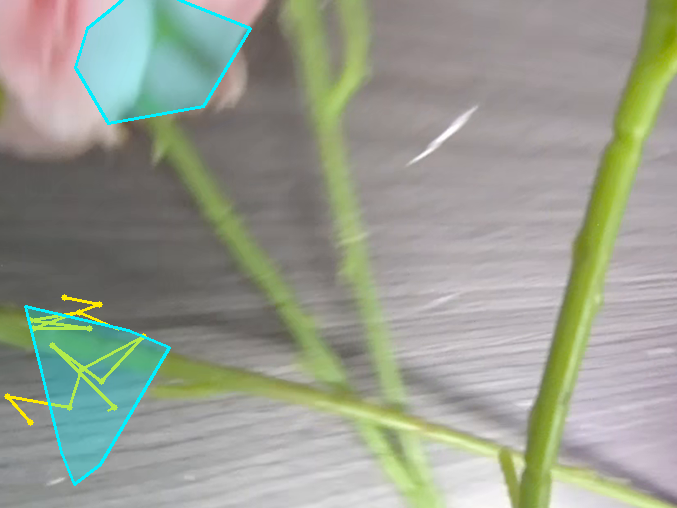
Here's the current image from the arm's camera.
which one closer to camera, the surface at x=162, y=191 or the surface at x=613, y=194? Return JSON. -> {"value": "surface at x=613, y=194"}
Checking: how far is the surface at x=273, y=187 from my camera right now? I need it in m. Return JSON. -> {"value_m": 0.161}
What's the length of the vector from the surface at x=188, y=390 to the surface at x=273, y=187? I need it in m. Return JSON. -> {"value_m": 0.053}
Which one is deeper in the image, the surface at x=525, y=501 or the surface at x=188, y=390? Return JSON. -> {"value": "surface at x=188, y=390"}
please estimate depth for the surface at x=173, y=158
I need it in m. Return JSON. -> {"value_m": 0.157}
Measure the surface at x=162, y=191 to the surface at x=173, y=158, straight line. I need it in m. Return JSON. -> {"value_m": 0.008}
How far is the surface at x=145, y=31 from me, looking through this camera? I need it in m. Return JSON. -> {"value_m": 0.115}
